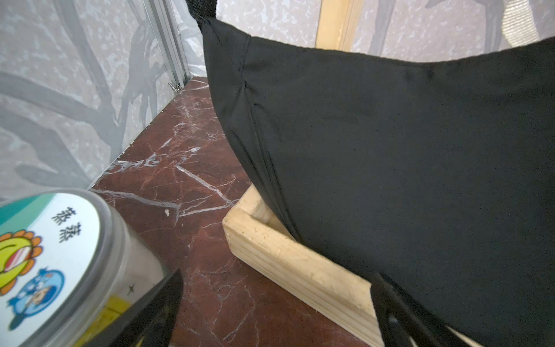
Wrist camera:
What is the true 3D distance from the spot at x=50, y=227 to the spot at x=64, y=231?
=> 0.008 m
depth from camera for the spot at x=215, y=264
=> 0.167 m
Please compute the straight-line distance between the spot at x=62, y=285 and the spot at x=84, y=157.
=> 0.263 m
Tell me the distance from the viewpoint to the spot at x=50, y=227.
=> 0.093 m
